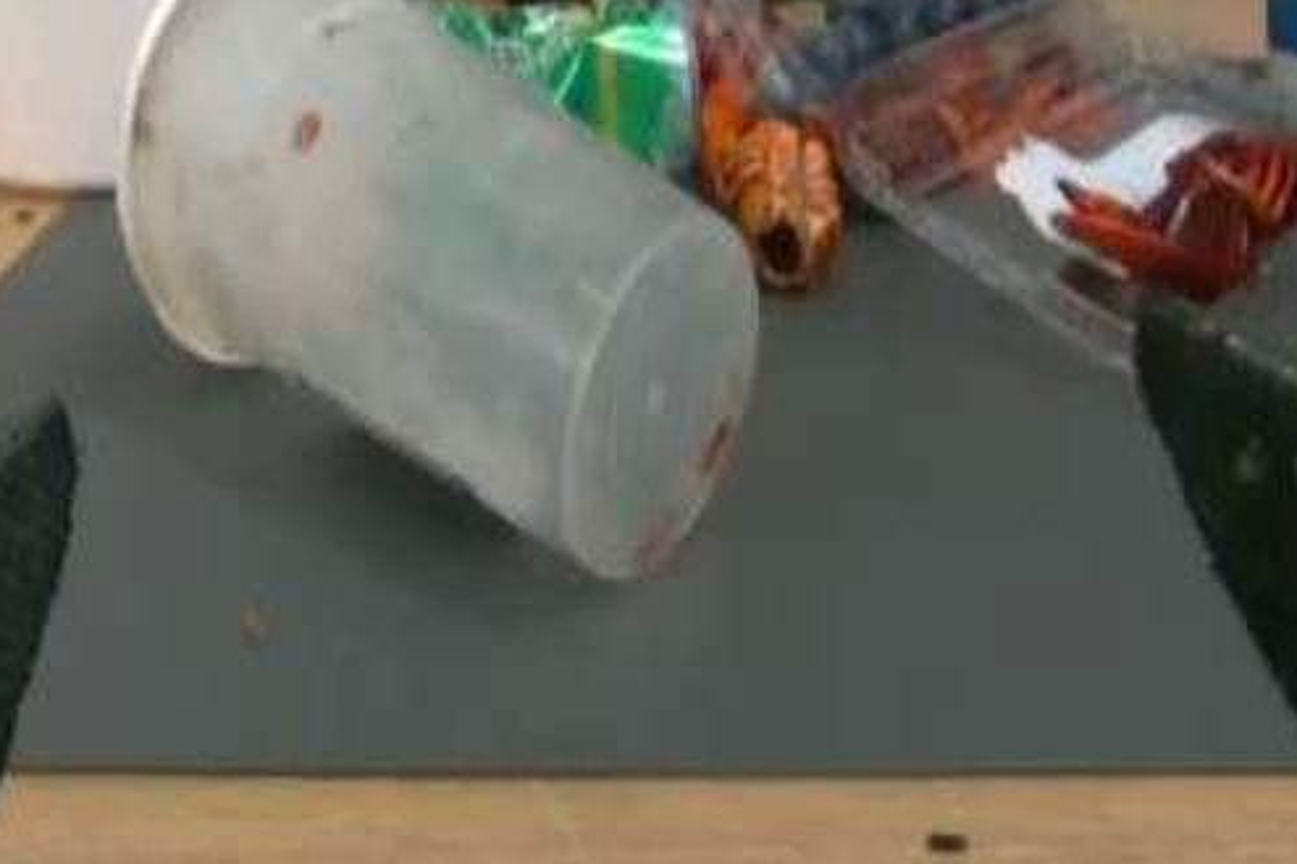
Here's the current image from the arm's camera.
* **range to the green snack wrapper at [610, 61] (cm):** 40.4
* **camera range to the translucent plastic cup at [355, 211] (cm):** 26.2
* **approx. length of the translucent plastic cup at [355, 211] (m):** 0.152
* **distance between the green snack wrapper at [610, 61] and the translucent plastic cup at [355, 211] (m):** 0.161
